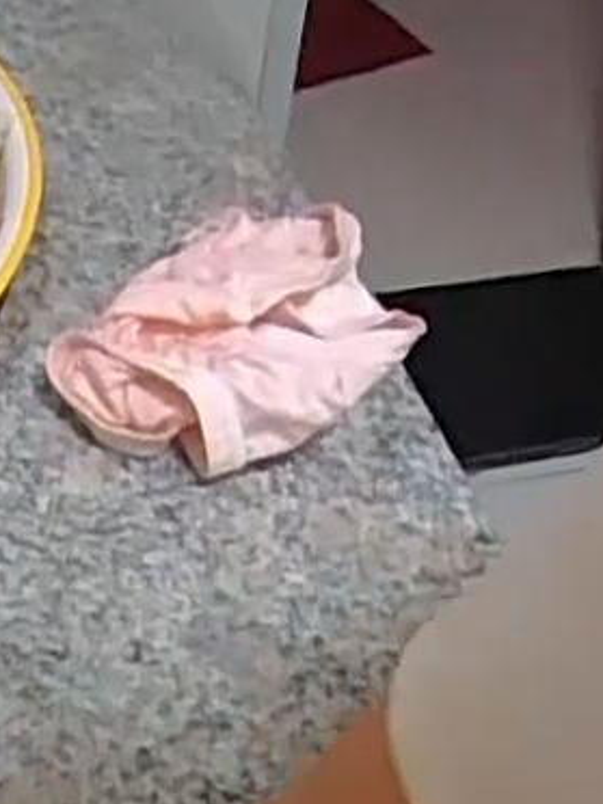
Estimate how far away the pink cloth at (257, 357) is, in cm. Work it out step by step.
Edges: (78, 421), (359, 222)
Actual span ≈ 13.5 cm
Span in pixels = √((359 − 78)² + (421 − 222)²) = 344 px
Focal length ≈ 1410 px
Distance from the camera = focal length × actual span / span in pixels = 1410 × 13.5 / 344 = 55.3 cm
